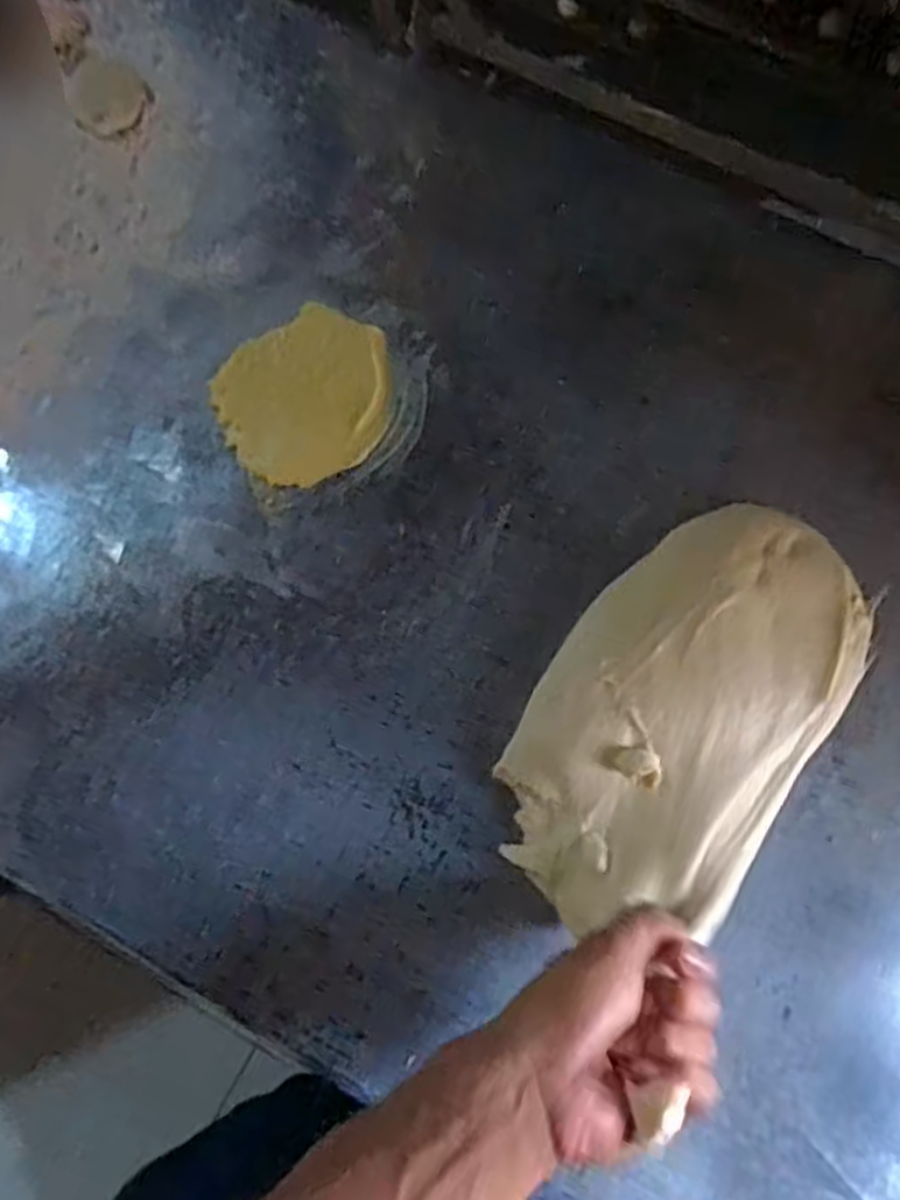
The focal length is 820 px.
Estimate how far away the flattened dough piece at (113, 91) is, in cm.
62.5
